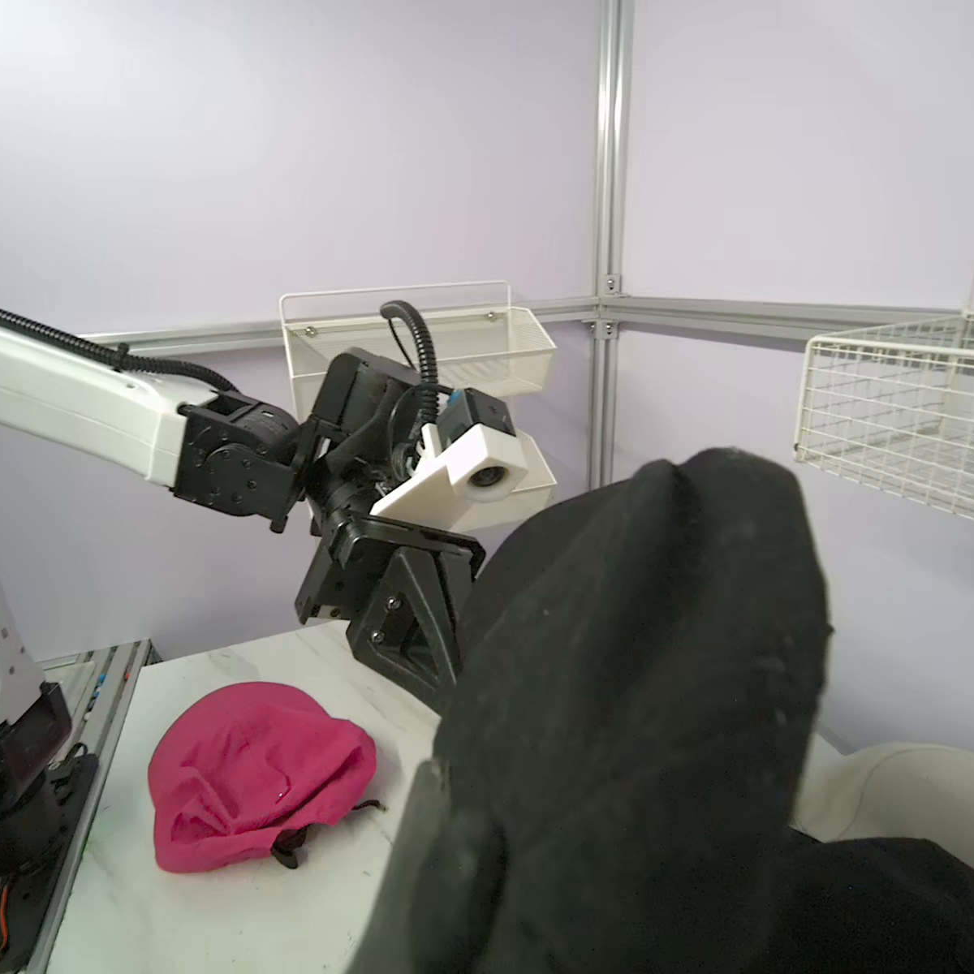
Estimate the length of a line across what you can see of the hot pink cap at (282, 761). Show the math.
Physical span ≈ 21.5 cm
Endpoints: (151, 794), (371, 740)
Span in pixels = √((371 − 151)² + (794 − 740)²) = 227 px
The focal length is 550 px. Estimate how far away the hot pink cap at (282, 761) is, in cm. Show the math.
Distance = focal length × physical span ÷ span in pixels = 550 × 21.5 ÷ 227 = 52.1 cm
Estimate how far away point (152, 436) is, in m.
0.338
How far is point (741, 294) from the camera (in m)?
0.608
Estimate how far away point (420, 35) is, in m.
0.677
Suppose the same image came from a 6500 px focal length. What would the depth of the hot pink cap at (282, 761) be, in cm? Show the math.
Distance = focal length × physical span ÷ span in pixels = 6500 × 21.5 ÷ 227 = 615.6 cm
